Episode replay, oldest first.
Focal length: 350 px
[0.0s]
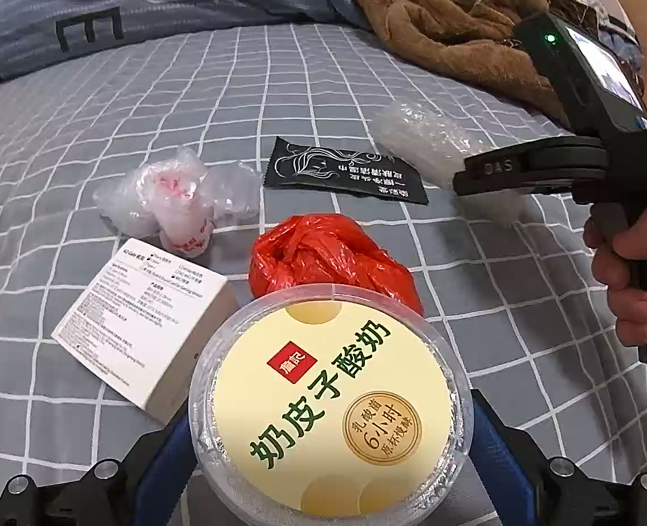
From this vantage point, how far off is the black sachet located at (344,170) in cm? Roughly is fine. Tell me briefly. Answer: About 26 cm from the camera.
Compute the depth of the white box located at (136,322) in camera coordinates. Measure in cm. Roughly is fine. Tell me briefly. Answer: Roughly 14 cm.
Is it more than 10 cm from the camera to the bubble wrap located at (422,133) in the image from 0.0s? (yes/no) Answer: Yes.
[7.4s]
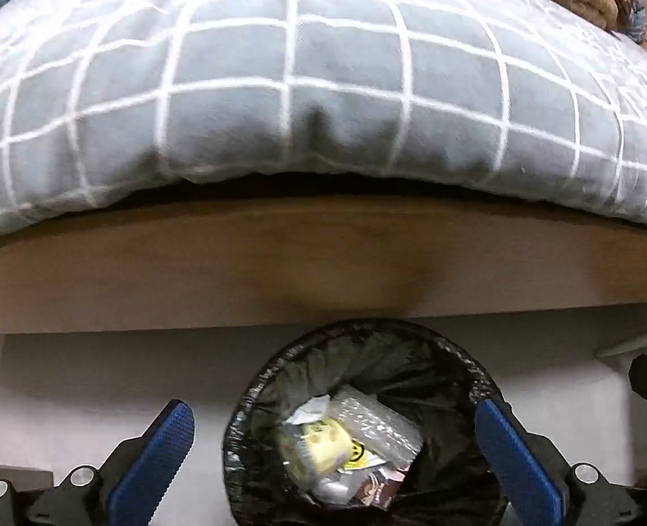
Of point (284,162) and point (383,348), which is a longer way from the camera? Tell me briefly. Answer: That would be point (383,348).
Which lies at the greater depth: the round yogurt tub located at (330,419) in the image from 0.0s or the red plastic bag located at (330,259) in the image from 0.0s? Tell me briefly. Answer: My answer is the red plastic bag.
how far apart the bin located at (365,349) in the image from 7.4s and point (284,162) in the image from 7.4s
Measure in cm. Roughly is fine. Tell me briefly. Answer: ~27 cm
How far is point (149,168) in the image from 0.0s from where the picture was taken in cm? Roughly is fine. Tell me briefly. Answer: Close to 18 cm.
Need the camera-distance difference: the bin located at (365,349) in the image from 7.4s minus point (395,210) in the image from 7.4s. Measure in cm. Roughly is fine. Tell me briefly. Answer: Roughly 16 cm.
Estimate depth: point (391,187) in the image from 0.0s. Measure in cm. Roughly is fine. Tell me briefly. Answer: Its depth is about 26 cm.
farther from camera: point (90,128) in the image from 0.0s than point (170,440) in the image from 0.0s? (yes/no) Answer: Yes.
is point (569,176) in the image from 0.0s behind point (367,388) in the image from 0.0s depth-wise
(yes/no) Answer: Yes.
